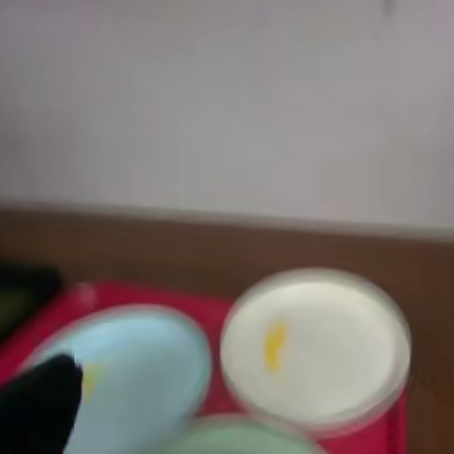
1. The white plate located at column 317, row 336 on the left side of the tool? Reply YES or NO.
NO
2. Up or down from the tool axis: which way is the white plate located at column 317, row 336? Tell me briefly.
You'd move down.
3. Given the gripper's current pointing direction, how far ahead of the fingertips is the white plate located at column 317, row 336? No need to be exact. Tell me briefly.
Still 279 millimetres.
